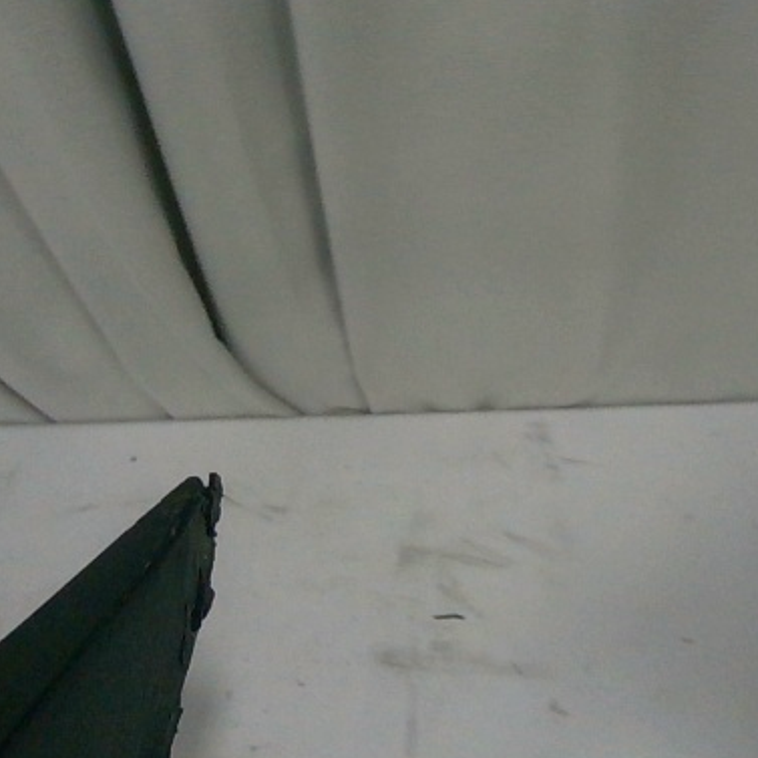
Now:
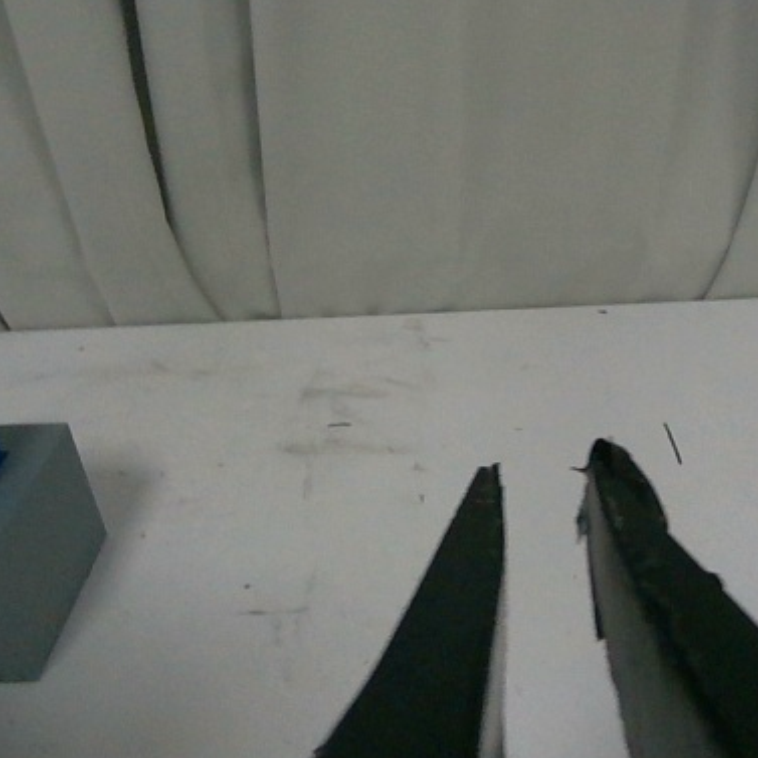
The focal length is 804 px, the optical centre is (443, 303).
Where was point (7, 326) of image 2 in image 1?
[51, 420]
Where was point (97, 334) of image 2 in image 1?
[151, 434]
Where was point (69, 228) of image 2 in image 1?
[99, 336]
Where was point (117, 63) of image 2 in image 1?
[124, 168]
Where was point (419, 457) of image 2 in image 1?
[555, 686]
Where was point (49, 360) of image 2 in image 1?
[96, 477]
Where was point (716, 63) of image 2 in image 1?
out of view
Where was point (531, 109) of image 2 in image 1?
[725, 201]
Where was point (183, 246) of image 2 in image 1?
[243, 355]
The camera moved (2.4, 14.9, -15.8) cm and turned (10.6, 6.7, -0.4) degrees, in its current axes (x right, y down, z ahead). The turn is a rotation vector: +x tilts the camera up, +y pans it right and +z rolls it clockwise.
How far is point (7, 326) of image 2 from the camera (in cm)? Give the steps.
Same point in image 1: (51, 420)
Lens distortion: small
Corrected for the turn = (51, 420) rotated by (-10.6, -6.7, 0.4) degrees = (-97, 589)
Shift in y = 589 - 326 = 263 px
Pixels from centre = 589 - 303 = 286 px
Depth = (focal length * move down - pixels from centre * move ahead) / shift = (804 * 14.9 - 286 * (-15.8)) / 263 = (11979.6 - (-4518.8)) / 263 = 16498.4 / 263 = 62.7 cm
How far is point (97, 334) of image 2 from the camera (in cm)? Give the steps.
Same point in image 1: (151, 434)
Lens distortion: small
Corrected for the turn = (151, 434) rotated by (-10.6, -6.7, 0.4) degrees = (19, 602)
Shift in y = 602 - 334 = 268 px
Pixels from centre = 602 - 303 = 299 px
Depth = (focal length * move down - pixels from centre * move ahead) / shift = (804 * 14.9 - 299 * (-15.8)) / 268 = (11979.6 - (-4724.2)) / 268 = 16703.8 / 268 = 62.3 cm
